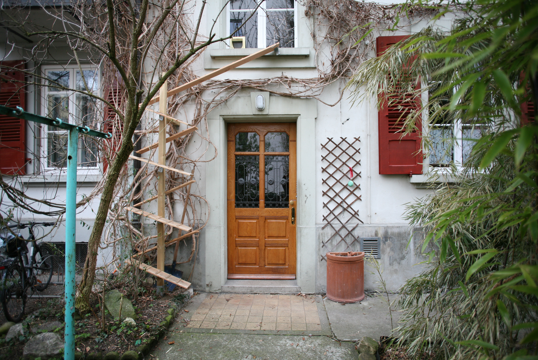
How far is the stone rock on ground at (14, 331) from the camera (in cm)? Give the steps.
Endpoints: (5, 337), (24, 330)
Real size ≈ 17.7 cm
Size in the image = √((24 - 5)² + (337 - 330)²) = 20 px
Focal length ≈ 290 px
Depth = focal length × real size / size in the image = 290 × 17.7 / 20 = 256.6 cm
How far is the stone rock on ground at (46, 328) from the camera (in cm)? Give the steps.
Endpoints: (31, 330), (62, 324)
Real size ≈ 29.1 cm
Size in the image = √((62 - 31)² + (330 - 324)²) = 32 px
Depth = focal length × real size / size in the image = 290 × 29.1 / 32 = 263.7 cm
